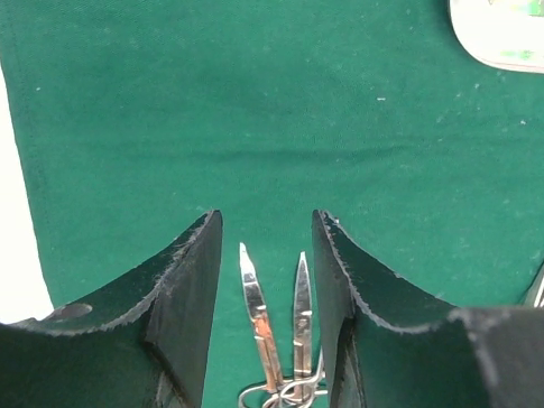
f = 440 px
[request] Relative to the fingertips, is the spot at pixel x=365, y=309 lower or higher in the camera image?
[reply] lower
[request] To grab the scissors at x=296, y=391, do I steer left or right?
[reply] right
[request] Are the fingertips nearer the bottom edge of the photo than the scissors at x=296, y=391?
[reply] no
